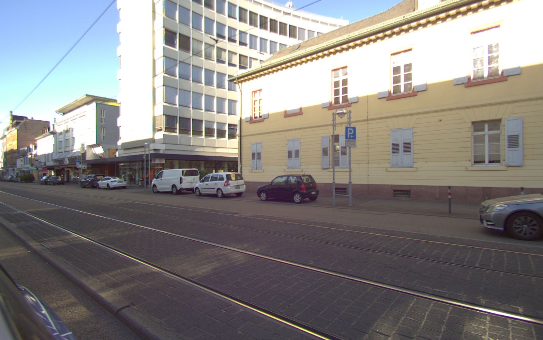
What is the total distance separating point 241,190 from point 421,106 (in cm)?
1124

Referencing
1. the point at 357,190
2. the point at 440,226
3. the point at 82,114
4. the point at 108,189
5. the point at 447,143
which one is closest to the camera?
the point at 440,226

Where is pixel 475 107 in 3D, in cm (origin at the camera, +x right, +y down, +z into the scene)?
(947, -270, 1284)

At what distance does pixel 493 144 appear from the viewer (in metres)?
12.9

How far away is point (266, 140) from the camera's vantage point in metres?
21.1

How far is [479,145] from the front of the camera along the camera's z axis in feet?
43.3

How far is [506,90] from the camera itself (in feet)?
39.8

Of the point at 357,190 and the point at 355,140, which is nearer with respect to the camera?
the point at 355,140

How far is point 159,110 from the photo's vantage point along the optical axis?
3201 centimetres

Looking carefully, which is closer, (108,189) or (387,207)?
(387,207)

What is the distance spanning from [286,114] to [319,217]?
11.3m

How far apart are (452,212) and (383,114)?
6826 mm

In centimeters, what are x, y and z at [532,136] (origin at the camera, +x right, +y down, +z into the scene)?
(1092, -130, 1161)

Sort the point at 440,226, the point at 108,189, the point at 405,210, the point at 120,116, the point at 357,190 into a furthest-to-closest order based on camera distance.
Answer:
1. the point at 120,116
2. the point at 108,189
3. the point at 357,190
4. the point at 405,210
5. the point at 440,226

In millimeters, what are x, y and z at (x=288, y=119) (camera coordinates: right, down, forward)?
(1454, -3391, 19797)

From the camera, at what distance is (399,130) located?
1493 cm

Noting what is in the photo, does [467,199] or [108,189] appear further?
[108,189]

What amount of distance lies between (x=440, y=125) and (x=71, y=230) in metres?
15.4

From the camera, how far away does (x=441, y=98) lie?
45.0 feet

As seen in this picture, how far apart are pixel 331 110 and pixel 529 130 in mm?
9230

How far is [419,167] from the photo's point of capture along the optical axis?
1432 centimetres

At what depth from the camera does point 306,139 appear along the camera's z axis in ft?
61.7

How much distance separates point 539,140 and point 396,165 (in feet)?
18.4
